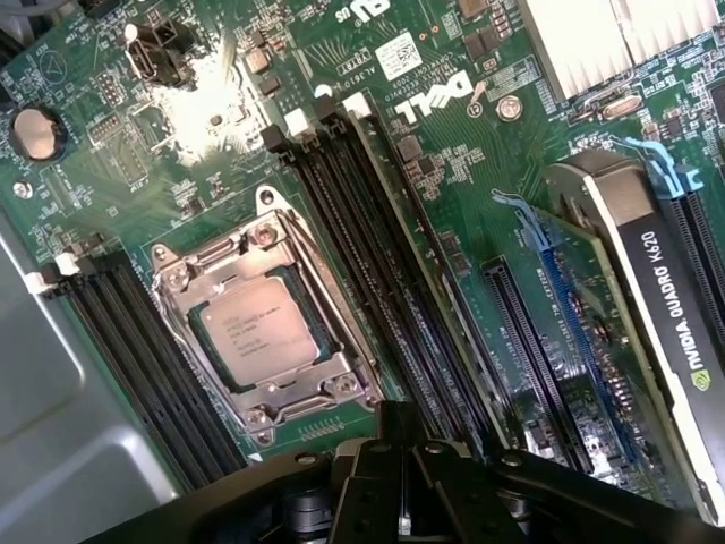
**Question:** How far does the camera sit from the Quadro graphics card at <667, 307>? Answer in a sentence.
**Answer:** The camera is separated from the Quadro graphics card at <667, 307> by 9.1 centimetres.

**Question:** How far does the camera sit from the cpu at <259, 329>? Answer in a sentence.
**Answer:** The camera is separated from the cpu at <259, 329> by 18.3 centimetres.

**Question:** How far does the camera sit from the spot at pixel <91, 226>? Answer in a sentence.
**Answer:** The camera is separated from the spot at pixel <91, 226> by 19.5 centimetres.

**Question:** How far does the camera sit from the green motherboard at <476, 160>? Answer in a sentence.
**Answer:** The camera is separated from the green motherboard at <476, 160> by 15.7 centimetres.

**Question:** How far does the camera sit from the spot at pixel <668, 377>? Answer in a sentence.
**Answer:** The camera is separated from the spot at pixel <668, 377> by 9.4 centimetres.

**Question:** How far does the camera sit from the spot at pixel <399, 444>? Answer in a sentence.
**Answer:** The camera is separated from the spot at pixel <399, 444> by 10.9 centimetres.

